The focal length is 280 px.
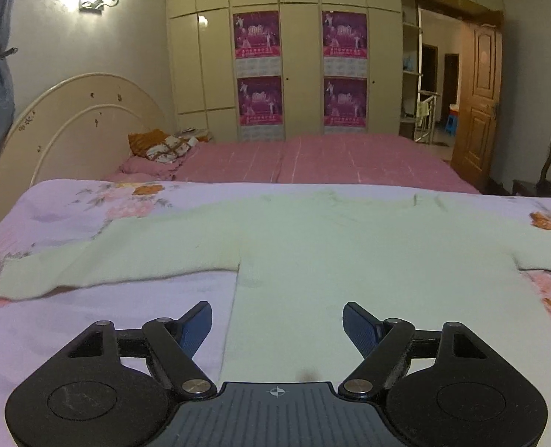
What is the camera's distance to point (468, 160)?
2657 mm

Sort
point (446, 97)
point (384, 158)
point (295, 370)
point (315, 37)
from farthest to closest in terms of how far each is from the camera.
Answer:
point (446, 97), point (315, 37), point (384, 158), point (295, 370)

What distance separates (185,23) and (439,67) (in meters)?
5.817

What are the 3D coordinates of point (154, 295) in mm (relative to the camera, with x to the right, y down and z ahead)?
(-123, 72, 256)

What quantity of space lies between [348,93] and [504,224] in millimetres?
2201

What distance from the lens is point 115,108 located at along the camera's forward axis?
1.334 meters

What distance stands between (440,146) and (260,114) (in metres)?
3.370

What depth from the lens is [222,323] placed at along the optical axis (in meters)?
0.227

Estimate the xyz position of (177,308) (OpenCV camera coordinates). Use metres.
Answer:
(-0.093, 0.079, 0.242)

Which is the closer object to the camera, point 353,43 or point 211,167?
point 211,167

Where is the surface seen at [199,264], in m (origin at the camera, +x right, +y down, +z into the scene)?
(-0.082, 0.044, 0.290)

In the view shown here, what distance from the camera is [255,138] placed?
2.444m

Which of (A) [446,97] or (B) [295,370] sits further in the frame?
(A) [446,97]

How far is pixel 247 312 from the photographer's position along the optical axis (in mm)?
234

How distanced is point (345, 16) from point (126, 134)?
6.471 ft

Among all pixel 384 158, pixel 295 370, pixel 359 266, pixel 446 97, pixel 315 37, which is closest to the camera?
pixel 295 370

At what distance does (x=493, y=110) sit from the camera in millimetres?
1977

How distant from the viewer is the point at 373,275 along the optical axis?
0.892ft

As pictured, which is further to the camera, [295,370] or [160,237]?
[160,237]

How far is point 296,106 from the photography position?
228.9 centimetres

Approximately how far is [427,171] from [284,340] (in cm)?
135.2

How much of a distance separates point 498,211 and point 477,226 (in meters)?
0.102

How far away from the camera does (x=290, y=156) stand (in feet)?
4.880
